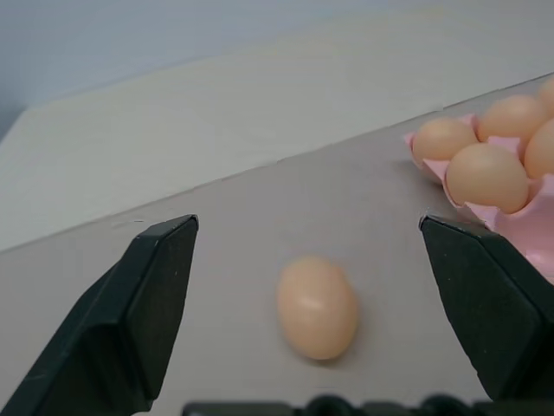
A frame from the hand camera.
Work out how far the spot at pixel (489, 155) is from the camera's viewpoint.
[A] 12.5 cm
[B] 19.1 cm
B
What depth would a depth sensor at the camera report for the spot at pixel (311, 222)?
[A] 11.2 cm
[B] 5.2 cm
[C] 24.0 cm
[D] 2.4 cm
C
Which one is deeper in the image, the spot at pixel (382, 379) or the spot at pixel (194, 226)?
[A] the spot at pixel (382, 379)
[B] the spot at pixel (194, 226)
A
